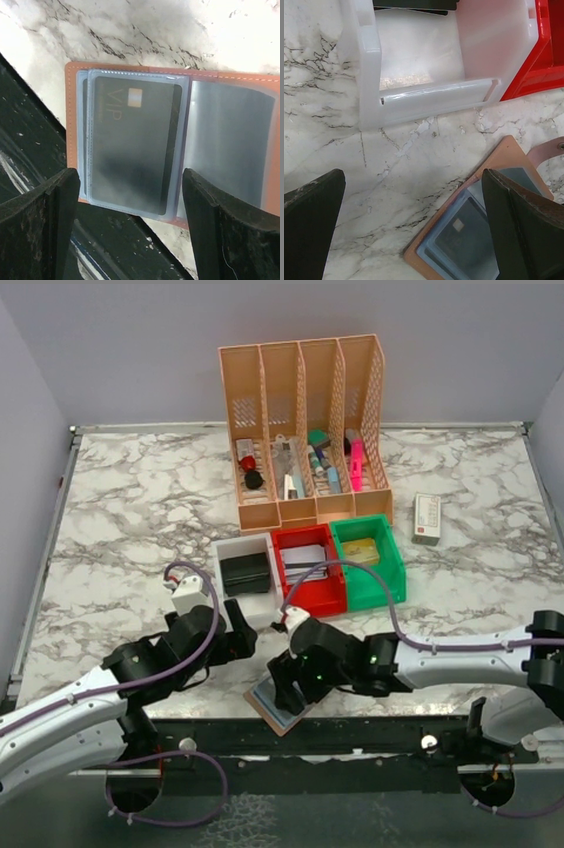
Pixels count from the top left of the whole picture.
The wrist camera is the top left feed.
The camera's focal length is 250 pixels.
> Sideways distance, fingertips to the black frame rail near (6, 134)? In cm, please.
Around 10.8 cm left.
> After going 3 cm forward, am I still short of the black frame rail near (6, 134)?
yes
